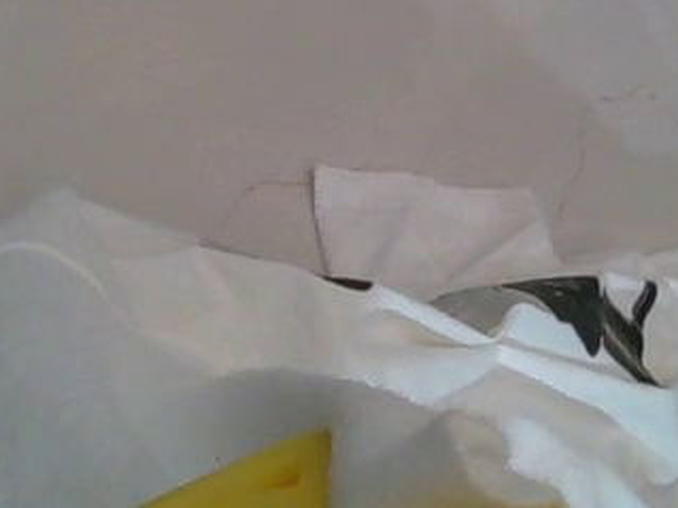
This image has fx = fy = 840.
Could you estimate how far the surface at <430, 504> is from the camera?
Options: 16.7 cm | 7.5 cm | 11.2 cm | 24.9 cm
7.5 cm
I'd like the distance from the camera to the surface at <617, 226>.
Options: 49.0 cm | 97.4 cm
49.0 cm
Answer this for the image: the surface at <604, 154> closer to the camera than the surface at <247, 115>?
Options: No | Yes
No
